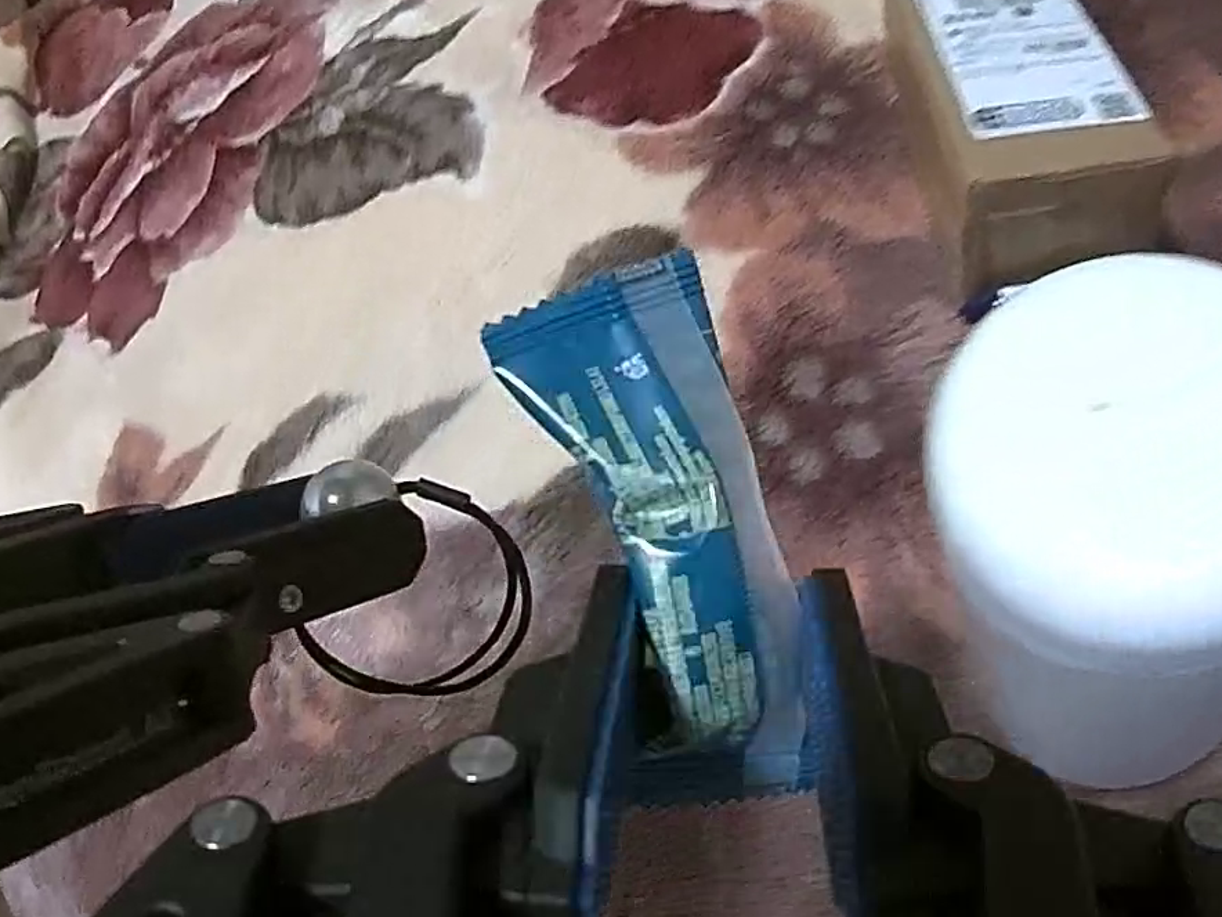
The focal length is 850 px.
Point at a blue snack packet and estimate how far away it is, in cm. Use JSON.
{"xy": [619, 367], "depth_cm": 11.7}
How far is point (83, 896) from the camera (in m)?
0.31
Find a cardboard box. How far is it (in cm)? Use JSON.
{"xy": [1041, 154], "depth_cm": 29.3}
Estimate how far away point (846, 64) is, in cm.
45.8
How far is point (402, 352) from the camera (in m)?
0.44
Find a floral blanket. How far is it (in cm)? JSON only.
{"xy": [220, 216], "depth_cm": 63.6}
